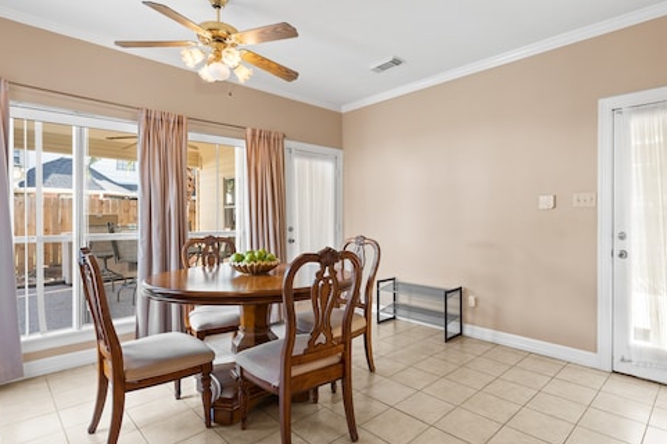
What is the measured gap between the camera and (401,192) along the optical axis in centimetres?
444

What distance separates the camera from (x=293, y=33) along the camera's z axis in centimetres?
222

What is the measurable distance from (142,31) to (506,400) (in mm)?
3974

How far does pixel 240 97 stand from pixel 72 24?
59.1 inches

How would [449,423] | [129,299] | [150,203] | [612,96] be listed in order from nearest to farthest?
[449,423] → [612,96] → [150,203] → [129,299]

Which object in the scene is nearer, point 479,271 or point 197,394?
point 197,394

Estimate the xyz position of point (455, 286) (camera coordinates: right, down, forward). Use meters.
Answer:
(1.33, 0.68, 3.91)

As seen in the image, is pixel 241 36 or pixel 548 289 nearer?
pixel 241 36

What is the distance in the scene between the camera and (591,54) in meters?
2.82

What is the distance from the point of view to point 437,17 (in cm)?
275

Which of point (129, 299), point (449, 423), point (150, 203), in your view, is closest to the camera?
point (449, 423)

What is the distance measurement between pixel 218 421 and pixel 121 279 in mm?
2069

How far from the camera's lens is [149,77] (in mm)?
3567

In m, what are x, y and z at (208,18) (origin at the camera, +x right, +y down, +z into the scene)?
(-0.95, -1.58, 2.92)

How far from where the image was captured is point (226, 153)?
13.8ft

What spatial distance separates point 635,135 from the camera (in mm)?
2610

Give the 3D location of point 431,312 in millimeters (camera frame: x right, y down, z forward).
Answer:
(1116, 1002, 4097)

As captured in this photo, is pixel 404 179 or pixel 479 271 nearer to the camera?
pixel 479 271

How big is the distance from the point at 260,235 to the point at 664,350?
374cm

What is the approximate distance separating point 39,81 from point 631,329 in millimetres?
4970

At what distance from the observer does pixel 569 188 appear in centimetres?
299

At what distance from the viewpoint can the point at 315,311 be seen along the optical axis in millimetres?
1944

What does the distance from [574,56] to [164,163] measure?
12.3ft
